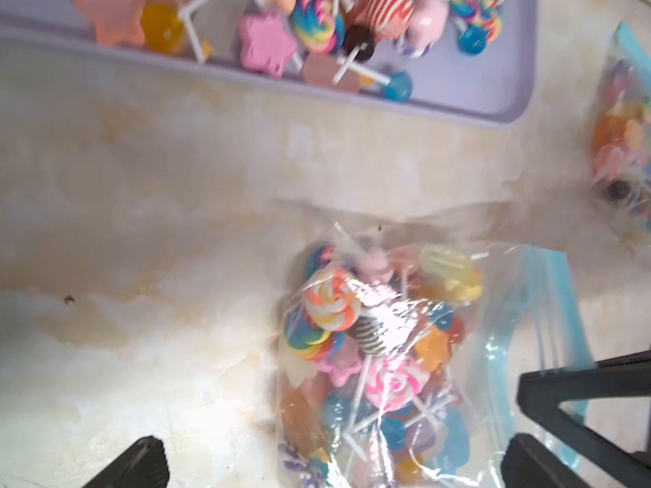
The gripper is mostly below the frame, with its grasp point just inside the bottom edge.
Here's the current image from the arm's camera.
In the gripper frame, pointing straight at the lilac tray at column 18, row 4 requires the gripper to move up.
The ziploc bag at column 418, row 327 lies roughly 9 centimetres from the fingertips.
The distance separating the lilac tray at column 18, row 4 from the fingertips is 16 centimetres.
